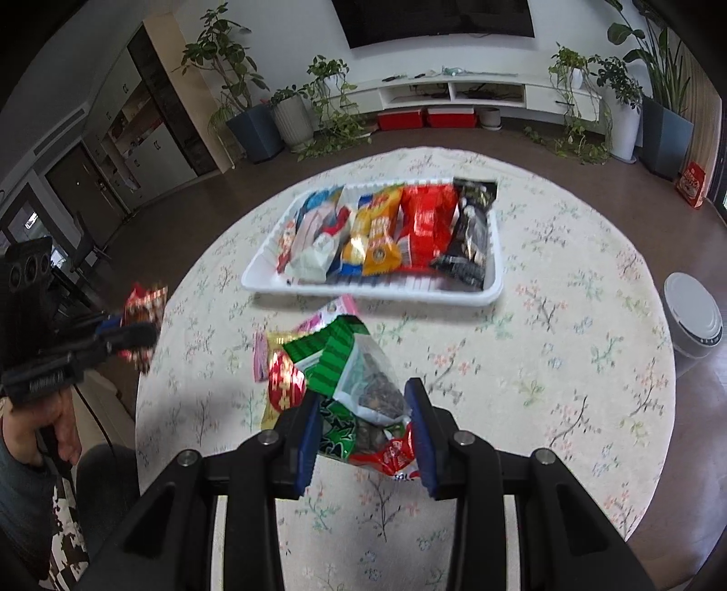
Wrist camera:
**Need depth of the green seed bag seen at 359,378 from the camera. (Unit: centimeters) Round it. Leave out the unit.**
11

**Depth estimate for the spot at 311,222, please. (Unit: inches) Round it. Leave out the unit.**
11

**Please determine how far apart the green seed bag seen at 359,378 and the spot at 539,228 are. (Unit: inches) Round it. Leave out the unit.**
11

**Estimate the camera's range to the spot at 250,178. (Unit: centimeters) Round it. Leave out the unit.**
202

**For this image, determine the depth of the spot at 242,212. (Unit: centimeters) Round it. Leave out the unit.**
166

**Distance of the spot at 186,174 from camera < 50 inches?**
no

